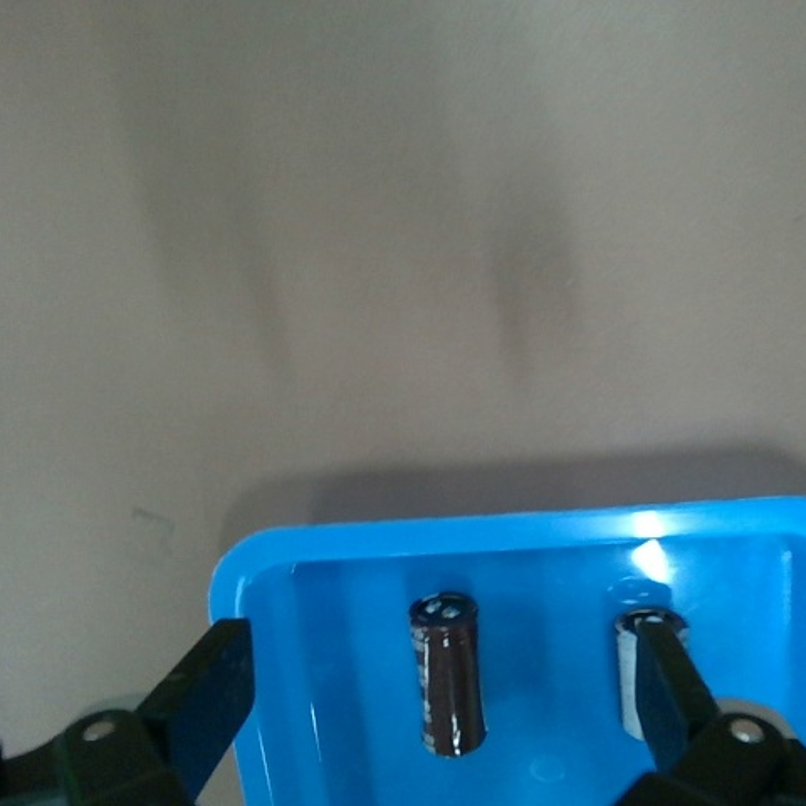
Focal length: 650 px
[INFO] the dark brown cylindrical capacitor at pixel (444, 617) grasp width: 23 mm
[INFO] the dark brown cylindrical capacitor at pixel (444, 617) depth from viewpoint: 264 mm
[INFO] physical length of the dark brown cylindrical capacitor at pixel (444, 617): 66 mm
